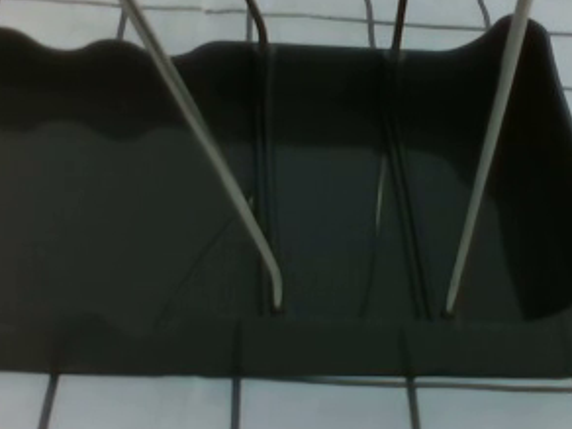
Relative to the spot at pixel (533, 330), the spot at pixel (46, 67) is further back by 102mm.
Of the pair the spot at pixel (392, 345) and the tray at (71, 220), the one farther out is the tray at (71, 220).
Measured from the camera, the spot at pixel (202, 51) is 445mm away.
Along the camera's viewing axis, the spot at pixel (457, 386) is 343mm out.
